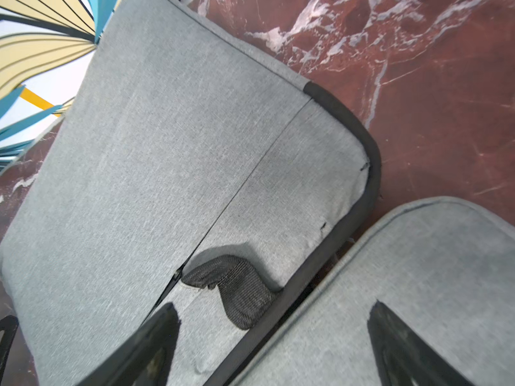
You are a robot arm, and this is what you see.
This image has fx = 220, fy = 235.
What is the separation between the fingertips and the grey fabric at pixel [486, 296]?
0.103 m
